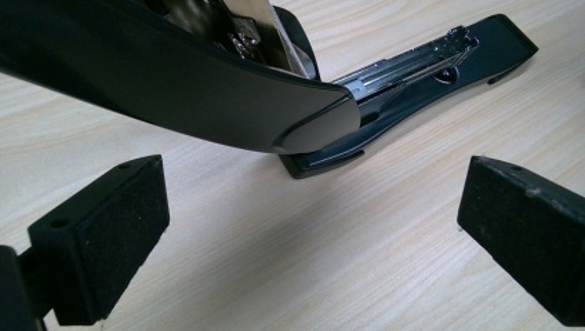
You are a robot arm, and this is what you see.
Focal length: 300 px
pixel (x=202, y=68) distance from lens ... 66 mm
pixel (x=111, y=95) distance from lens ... 62 mm
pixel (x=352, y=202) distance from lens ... 190 mm
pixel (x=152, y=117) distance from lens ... 74 mm
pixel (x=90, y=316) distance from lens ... 62 mm
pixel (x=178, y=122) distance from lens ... 80 mm
